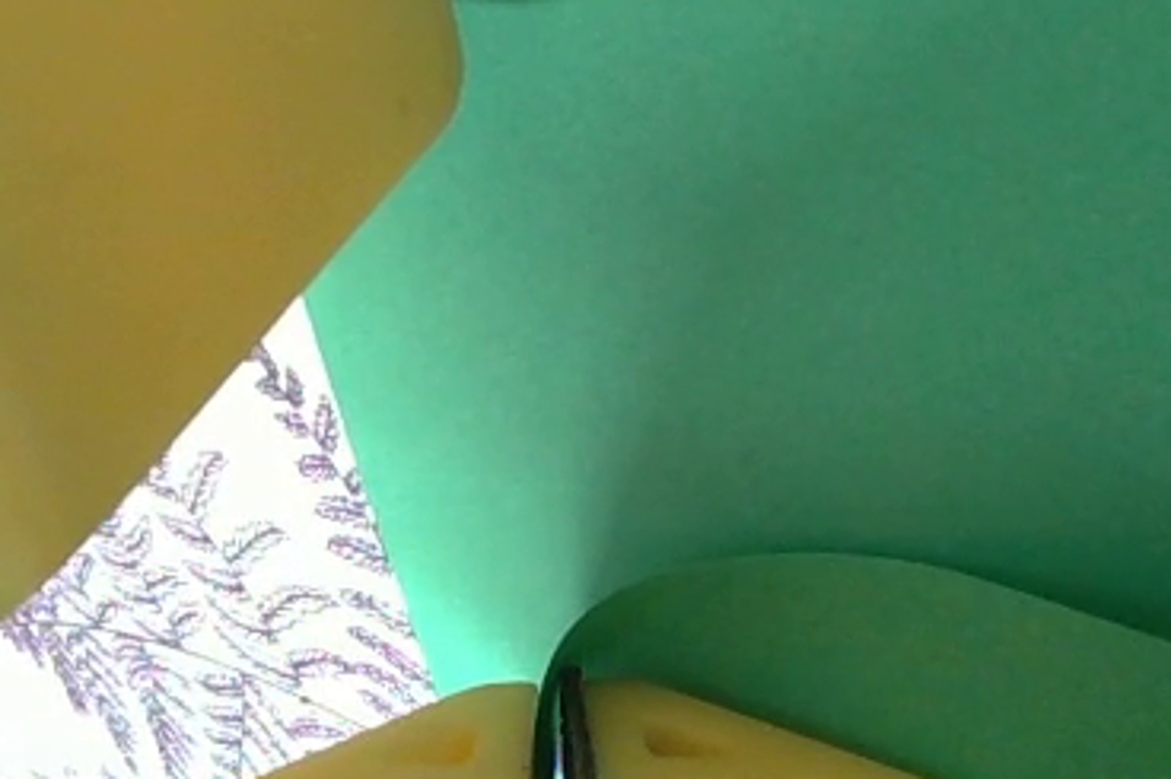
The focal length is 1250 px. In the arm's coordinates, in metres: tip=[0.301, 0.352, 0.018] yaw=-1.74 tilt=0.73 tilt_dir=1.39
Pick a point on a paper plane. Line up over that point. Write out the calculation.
Paper plane: at (949, 71)
Spot straight below the gripper: (606, 692)
Error right in the image ≈ 0.022 m
Error up in the image ≈ 0.055 m
Image right, in the arm's axes = (cos(yaw), sin(yaw)) = (cos(-1.74), sin(-1.74)) = (-0.168, -0.986)
Image up, in the arm's axes = (-sin(yaw), cos(yaw)) = (0.986, -0.168)
Move = error right * image right + error up * image up = 0.022 * (-0.168, -0.986) + 0.055 * (0.986, -0.168) = (0.051, -0.031) m
Goal = tip + move = (0.301, 0.352) + (0.051, -0.031) = (0.352, 0.321) m
Length of the move = sqrt(0.051^2 + (-0.031)^2) = 0.060 m
Lined up to begin with (within 0.02 m)? 0.060 >= 0.02, so no
